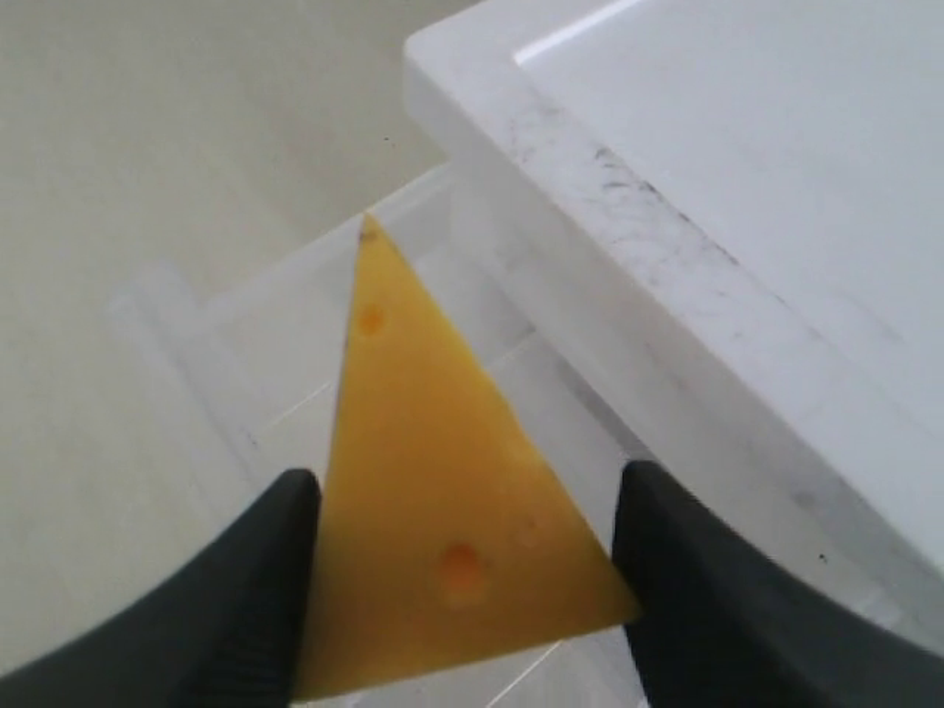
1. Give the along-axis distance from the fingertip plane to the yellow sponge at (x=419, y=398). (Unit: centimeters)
The yellow sponge at (x=419, y=398) lies ahead of the gripper tips, along the gripper axis, by 0.6 centimeters.
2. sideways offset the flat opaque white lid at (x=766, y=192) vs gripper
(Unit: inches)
The lateral move that lines the hand up with the flat opaque white lid at (x=766, y=192) is 2.5 inches to the right.
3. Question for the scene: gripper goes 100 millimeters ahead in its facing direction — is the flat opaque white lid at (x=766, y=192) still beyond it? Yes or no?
no
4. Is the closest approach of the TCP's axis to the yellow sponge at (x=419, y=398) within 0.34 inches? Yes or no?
no
